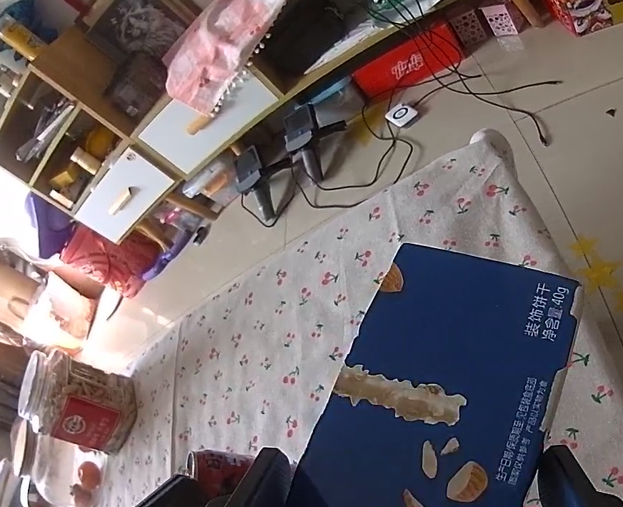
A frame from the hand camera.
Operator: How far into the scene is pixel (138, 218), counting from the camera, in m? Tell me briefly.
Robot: From where the picture was taken, pixel (138, 218) is about 1.373 meters away.
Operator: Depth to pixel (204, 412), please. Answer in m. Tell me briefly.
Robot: Looking through the camera, pixel (204, 412) is about 0.413 meters away.
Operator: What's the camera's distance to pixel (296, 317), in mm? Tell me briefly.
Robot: In camera coordinates, pixel (296, 317) has a depth of 388 millimeters.
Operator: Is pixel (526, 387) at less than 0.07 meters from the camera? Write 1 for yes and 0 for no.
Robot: 0
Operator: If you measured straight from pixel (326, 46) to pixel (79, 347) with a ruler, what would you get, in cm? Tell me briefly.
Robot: The distance of pixel (326, 46) from pixel (79, 347) is about 170.4 centimeters.
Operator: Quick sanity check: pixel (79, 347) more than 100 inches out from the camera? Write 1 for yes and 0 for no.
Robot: 0
